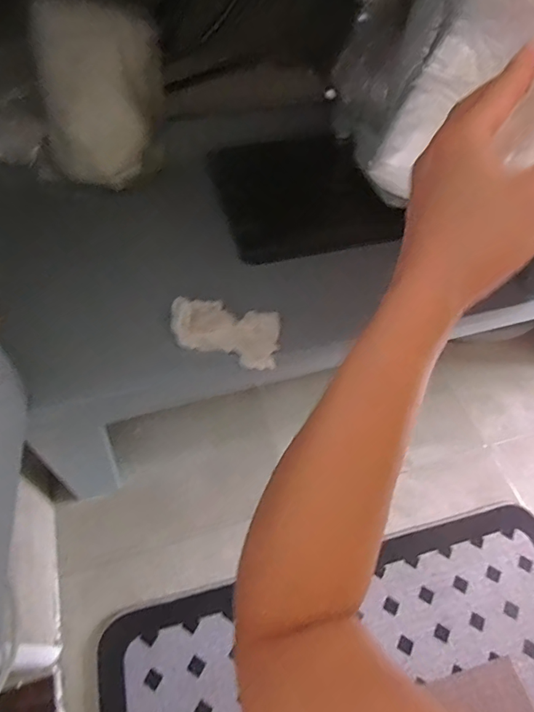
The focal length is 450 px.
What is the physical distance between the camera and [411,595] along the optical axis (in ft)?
1.784

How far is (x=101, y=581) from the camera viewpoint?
1.775 feet

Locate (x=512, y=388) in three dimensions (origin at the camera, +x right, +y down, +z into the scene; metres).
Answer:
(0.405, 0.054, 0.734)

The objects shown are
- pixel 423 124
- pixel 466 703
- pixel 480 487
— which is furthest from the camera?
pixel 480 487

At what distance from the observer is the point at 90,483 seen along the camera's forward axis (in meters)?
0.579

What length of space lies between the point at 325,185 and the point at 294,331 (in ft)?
0.733

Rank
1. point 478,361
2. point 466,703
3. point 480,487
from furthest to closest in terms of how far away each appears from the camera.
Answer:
point 478,361 > point 480,487 > point 466,703

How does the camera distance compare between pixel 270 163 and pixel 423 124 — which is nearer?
pixel 423 124

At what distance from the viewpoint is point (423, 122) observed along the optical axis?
10.68 inches

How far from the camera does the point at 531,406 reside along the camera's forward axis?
71.8cm

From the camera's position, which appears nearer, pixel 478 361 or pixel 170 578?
pixel 170 578

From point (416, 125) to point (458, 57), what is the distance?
45 mm

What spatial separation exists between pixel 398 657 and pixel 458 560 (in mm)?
141

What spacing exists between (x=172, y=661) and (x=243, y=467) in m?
0.237

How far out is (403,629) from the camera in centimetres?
52.1

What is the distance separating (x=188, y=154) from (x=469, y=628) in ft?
2.196

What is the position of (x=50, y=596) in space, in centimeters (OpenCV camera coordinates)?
(-25.0, 27.8, 51.4)

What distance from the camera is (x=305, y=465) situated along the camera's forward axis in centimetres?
24.0

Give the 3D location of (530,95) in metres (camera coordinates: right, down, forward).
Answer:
(0.154, -0.153, 0.261)

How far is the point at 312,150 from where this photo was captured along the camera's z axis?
582 millimetres

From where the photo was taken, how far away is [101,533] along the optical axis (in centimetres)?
57.4

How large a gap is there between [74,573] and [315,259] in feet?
1.564

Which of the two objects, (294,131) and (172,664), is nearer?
(172,664)
